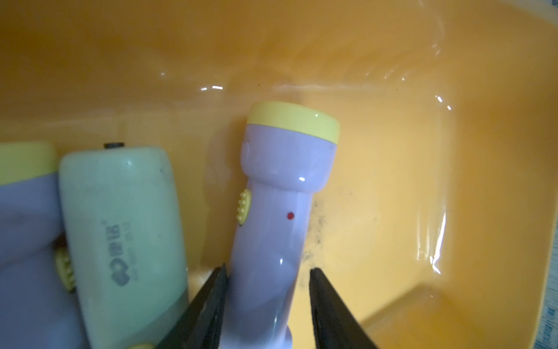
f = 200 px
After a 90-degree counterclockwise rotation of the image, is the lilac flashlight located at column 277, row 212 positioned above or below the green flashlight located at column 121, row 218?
Above.

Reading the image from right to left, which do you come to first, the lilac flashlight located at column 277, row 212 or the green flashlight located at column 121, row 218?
The lilac flashlight.

